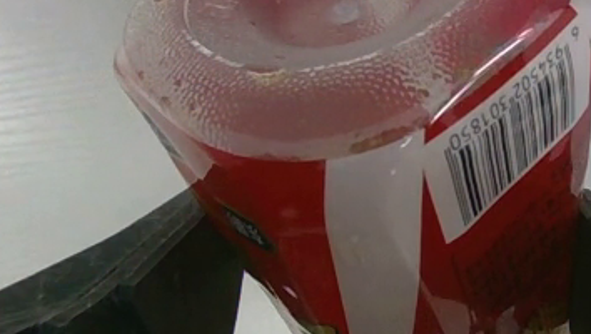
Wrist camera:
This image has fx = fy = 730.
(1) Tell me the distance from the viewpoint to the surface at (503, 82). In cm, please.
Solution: Approx. 8.8 centimetres.
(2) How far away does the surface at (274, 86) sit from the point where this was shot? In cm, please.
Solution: Approx. 9.6 centimetres.
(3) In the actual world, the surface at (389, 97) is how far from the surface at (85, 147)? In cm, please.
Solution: Approx. 24.1 centimetres.
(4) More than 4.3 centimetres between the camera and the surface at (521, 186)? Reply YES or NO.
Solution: YES.
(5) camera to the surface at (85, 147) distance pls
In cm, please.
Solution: Approx. 31.0 centimetres.
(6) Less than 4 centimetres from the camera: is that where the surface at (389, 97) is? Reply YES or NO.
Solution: NO.
